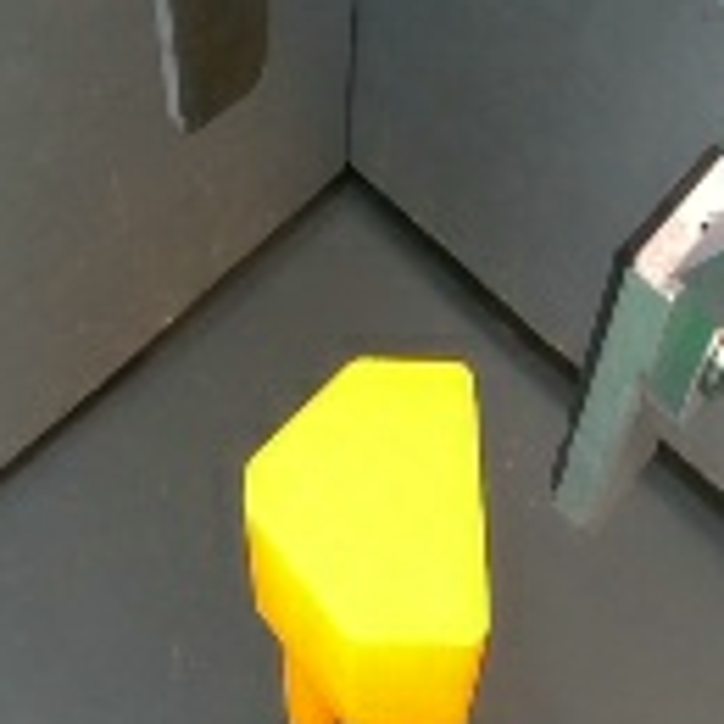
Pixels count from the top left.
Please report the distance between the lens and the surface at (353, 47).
approx. 16.4 inches

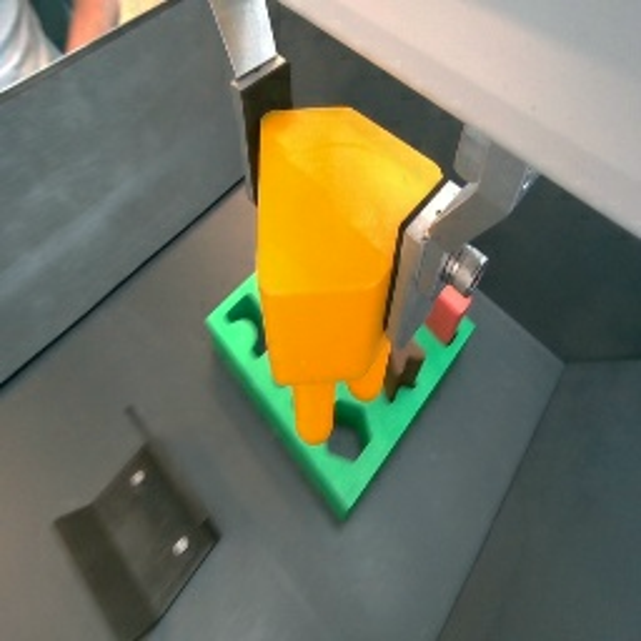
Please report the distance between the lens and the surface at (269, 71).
approx. 5.5 inches

